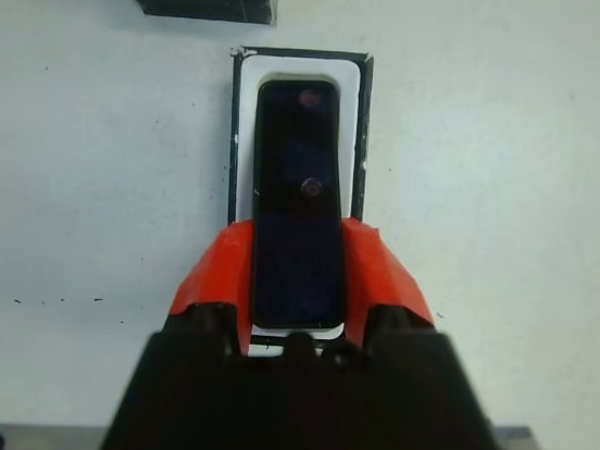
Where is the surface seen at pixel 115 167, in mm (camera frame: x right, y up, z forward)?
(-80, 24, 142)

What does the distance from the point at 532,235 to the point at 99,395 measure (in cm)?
21.0

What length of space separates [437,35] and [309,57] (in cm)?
6.2

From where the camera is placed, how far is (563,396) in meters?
0.15

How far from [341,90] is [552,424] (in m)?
0.18

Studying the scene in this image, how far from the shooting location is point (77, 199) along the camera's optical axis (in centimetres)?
14.2

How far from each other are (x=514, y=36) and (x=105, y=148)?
18.1cm

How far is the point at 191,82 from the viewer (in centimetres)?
14.2

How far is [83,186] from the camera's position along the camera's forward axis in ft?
0.47

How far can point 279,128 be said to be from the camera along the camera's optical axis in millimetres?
120

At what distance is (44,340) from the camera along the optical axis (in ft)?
0.47

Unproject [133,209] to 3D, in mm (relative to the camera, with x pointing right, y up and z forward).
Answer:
(-73, 7, 142)

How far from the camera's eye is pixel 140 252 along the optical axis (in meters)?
0.14

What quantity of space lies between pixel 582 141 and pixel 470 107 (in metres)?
0.05

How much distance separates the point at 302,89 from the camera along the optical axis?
12.1 centimetres

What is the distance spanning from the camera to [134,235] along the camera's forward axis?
142 millimetres

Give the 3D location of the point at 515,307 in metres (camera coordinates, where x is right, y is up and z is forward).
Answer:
(0.098, -0.037, 0.145)

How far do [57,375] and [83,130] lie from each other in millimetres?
112
